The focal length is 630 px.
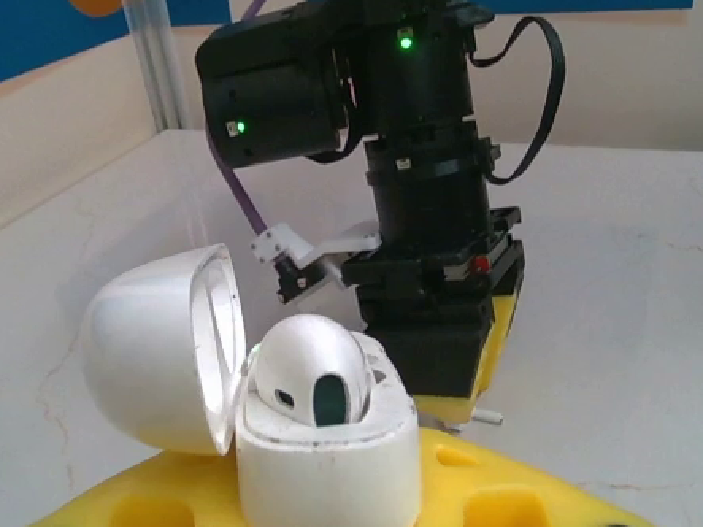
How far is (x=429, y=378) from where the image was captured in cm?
30.2

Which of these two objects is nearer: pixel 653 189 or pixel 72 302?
pixel 72 302

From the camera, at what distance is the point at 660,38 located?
2.080ft

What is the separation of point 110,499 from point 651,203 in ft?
1.823

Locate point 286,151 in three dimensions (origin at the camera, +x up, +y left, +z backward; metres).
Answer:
(0.055, 0.032, -0.303)

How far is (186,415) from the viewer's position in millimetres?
64

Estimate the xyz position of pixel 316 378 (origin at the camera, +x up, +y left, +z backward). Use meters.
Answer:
(-0.012, 0.004, -0.067)

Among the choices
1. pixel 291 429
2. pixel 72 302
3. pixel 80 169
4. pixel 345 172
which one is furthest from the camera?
pixel 80 169

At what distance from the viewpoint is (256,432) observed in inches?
2.50

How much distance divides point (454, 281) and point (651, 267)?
0.239 m

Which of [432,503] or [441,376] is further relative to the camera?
[441,376]

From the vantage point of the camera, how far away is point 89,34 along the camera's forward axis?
2.430 ft

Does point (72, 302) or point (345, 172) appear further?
point (345, 172)

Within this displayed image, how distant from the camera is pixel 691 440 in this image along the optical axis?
329 mm

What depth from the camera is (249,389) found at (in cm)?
7.2

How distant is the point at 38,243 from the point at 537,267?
45.4 cm

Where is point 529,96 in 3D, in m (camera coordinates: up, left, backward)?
(0.191, -0.202, -0.708)

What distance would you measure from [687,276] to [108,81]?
2.260 ft

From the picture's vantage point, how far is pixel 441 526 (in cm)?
6.6

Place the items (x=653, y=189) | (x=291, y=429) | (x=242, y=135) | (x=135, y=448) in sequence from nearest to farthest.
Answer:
1. (x=291, y=429)
2. (x=242, y=135)
3. (x=135, y=448)
4. (x=653, y=189)

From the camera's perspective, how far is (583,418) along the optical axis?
1.137 ft

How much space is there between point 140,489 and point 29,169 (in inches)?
28.13

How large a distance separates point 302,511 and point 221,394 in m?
0.017
